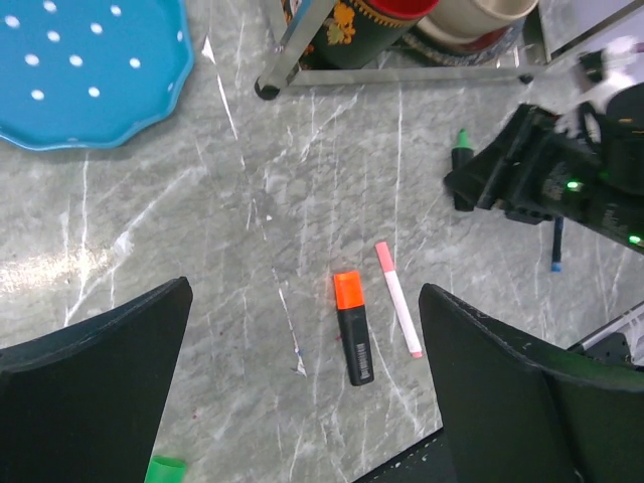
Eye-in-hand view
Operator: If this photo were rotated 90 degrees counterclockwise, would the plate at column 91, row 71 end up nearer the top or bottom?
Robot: bottom
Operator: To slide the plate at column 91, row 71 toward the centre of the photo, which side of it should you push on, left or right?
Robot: left
